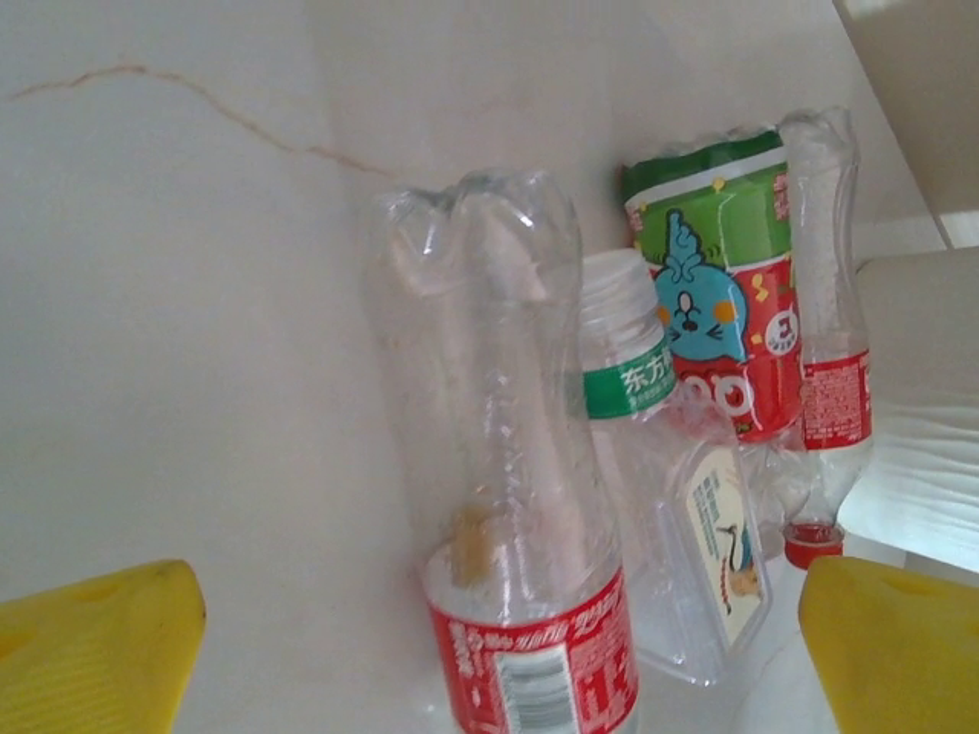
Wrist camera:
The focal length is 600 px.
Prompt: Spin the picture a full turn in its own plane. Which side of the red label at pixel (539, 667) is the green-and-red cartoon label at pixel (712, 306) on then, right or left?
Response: right

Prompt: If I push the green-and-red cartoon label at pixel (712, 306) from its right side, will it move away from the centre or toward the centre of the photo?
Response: toward the centre

